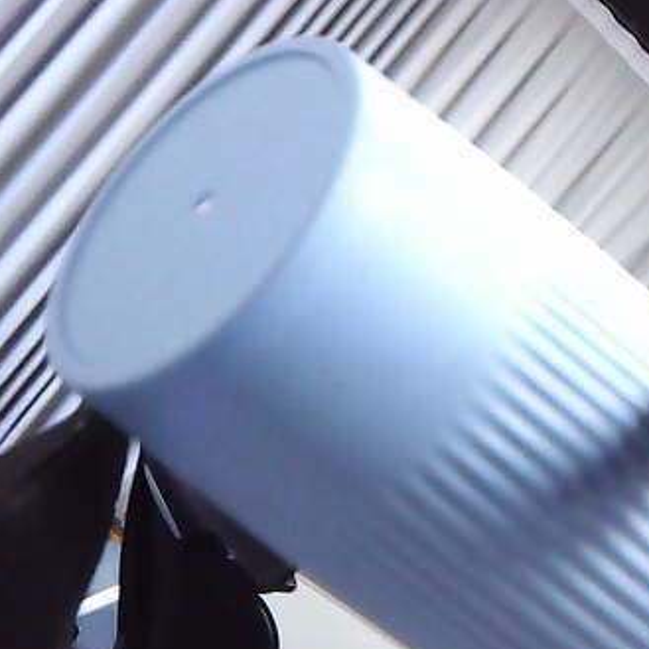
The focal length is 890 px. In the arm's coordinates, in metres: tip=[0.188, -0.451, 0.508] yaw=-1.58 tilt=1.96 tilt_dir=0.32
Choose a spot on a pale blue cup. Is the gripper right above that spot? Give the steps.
Pale blue cup: at (356, 356)
Going straight down, the gripper lands at: (408, 418)
Error right in the picture: about -0.011 m
Error up in the picture: about -0.015 m, after correcting for the viewing angle (in raw pixels, the point is above the landing spot)
Picture right, in the arm's axes = (cos(yaw), sin(yaw)) = (cos(-1.58), sin(-1.58)) = (-0.009, -1.000)
Picture up, in the arm's axes = (-sin(yaw), cos(yaw)) = (1.000, -0.009)
Move = error right * picture right + error up * picture up = -0.011 * (-0.009, -1.000) + (-0.015) * (1.000, -0.009) = (-0.015, 0.011) m
Goal = tip + move = (0.188, -0.451) + (-0.015, 0.011) = (0.173, -0.440) m
Length of the move = sqrt((-0.015)^2 + 0.011^2) = 0.019 m
Lined up (within 0.02 m)? 0.019 < 0.02, so yes
